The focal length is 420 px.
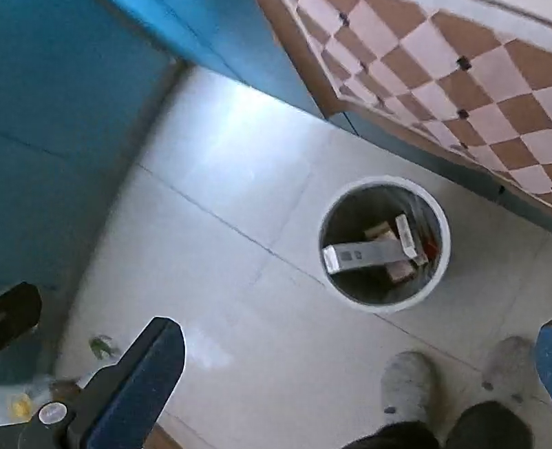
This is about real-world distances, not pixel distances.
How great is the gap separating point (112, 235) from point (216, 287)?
46.4cm

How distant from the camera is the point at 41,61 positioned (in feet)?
2.948

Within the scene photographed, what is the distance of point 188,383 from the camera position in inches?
47.16

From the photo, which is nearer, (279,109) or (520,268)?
(520,268)

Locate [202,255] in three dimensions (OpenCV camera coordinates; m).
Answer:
(-0.216, 0.092, 1.230)

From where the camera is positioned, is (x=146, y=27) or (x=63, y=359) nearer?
(x=146, y=27)

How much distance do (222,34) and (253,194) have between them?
1.733ft

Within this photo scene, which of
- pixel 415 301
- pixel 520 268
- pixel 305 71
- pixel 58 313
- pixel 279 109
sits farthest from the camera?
pixel 58 313

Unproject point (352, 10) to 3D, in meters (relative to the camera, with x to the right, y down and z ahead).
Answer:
(0.061, -0.187, 0.333)

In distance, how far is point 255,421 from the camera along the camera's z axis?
109.6 cm

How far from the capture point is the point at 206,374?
3.858 ft

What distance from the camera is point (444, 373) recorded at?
90.7 cm

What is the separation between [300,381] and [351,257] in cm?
45.1

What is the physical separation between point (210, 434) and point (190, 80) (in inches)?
43.90

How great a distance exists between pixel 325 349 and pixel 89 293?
0.885 meters

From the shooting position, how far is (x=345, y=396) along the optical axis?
39.45 inches

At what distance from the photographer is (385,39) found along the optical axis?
0.342m

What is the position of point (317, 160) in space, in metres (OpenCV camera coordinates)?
(0.110, -0.169, 1.118)

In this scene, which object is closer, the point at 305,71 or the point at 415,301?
the point at 305,71

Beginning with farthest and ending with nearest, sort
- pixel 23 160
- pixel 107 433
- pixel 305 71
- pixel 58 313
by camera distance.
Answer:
pixel 58 313, pixel 23 160, pixel 305 71, pixel 107 433

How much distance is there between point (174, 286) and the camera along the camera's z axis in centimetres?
125.8

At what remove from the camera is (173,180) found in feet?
4.320

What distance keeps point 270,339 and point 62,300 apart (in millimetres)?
808
